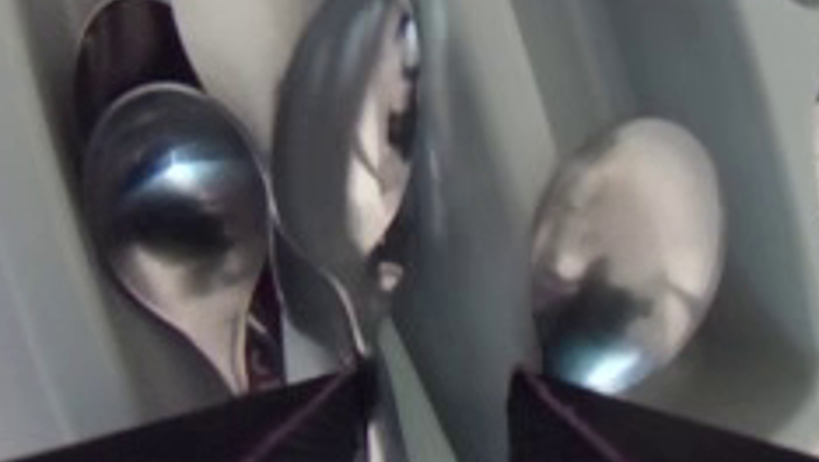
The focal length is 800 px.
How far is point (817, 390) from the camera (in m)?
0.13
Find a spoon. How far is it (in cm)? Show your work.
Location: (169, 180)
Opposite edges: (175, 85), (175, 330)
Span in the image = 330 - 85 = 245 px
Real span ≈ 3.4 cm
Depth = focal length × real span / span in the image = 800 × 3.4 / 245 = 11.1 cm
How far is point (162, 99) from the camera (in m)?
0.10
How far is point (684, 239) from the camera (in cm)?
10.4
